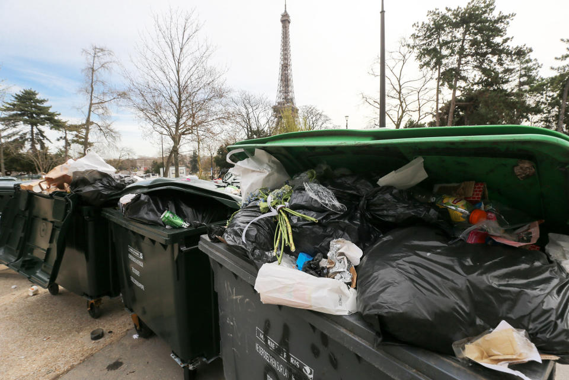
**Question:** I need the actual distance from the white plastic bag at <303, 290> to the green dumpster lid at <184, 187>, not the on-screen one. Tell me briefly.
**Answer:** Roughly 4.7 ft in a straight line.

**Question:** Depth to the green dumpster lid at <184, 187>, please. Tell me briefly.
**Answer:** 7.9 ft.

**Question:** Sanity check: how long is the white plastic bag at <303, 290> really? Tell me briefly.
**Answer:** That's around 1.3 ft.

